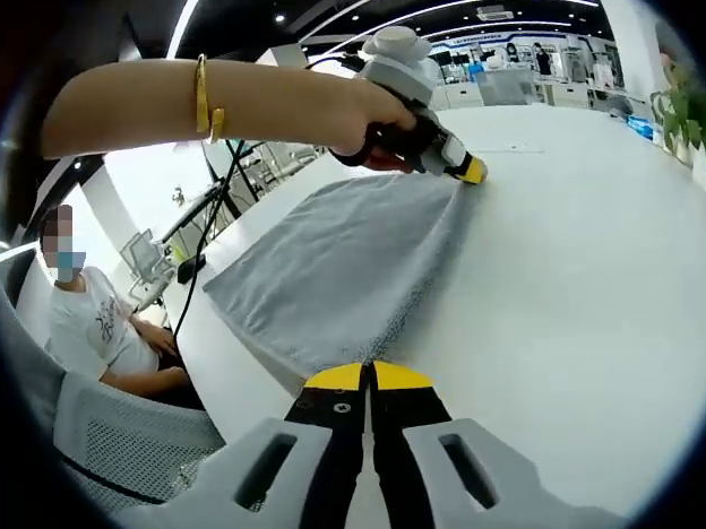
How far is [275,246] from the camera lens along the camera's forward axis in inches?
14.94

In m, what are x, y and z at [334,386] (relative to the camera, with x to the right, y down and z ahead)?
(-0.008, 0.050, 0.089)

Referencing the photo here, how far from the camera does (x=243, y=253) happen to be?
427 millimetres

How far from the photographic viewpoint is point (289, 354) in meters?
0.205

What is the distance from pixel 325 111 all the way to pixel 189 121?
0.087 m

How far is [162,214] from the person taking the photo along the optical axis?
2764mm

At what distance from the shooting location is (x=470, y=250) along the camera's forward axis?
0.218 metres

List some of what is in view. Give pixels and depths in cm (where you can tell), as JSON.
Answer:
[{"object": "grey towel", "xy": [334, 265], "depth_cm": 27.5}, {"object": "chair", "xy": [113, 445]}, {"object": "white round table", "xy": [577, 287]}]

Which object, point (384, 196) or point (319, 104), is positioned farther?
point (384, 196)

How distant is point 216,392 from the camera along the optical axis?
0.202 metres

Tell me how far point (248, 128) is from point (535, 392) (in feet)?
0.793

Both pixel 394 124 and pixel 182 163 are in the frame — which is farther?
pixel 182 163

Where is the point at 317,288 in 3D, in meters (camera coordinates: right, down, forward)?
(-0.039, 0.026, 0.257)

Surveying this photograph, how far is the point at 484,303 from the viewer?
6.67 inches

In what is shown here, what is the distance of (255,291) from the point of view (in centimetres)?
31.0

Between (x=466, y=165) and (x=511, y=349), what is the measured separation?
0.195 m

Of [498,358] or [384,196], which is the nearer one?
[498,358]

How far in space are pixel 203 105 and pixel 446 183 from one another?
1.075 feet
